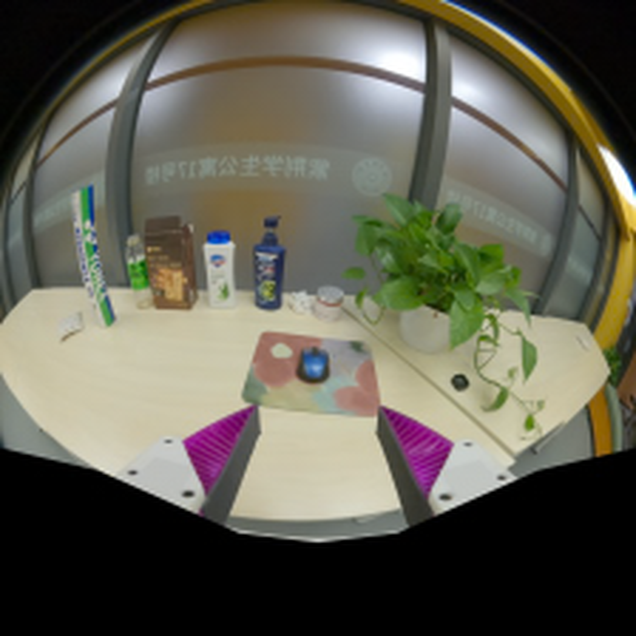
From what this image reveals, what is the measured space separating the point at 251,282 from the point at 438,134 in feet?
2.51

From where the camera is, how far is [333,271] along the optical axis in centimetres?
81.6

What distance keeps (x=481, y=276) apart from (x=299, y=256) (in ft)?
1.77

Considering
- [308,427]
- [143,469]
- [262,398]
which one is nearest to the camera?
[143,469]

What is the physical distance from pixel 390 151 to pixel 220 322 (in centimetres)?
68.2

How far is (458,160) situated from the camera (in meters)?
0.59

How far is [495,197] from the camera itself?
0.66 metres

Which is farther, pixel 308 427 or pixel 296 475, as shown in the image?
pixel 308 427

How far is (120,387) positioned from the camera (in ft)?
1.19

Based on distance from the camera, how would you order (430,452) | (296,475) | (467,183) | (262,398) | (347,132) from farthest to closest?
(467,183), (347,132), (262,398), (296,475), (430,452)

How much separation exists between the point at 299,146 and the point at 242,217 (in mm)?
274

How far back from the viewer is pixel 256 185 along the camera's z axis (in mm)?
638

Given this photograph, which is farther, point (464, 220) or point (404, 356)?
point (464, 220)

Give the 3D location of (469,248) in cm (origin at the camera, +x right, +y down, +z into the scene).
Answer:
(27.8, -12.6, 38.3)

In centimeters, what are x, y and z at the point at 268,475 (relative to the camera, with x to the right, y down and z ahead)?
(-7.3, 23.1, 30.4)

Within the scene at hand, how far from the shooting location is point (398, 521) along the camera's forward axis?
0.80 meters

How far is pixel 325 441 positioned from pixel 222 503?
323 millimetres

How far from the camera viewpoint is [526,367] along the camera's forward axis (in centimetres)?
34.2

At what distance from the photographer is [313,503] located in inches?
10.78

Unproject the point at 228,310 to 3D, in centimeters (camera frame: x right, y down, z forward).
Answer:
(-23.8, -1.7, 63.1)

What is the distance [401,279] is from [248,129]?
58.9 cm

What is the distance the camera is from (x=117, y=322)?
0.52 metres

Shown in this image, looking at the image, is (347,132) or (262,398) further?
(347,132)
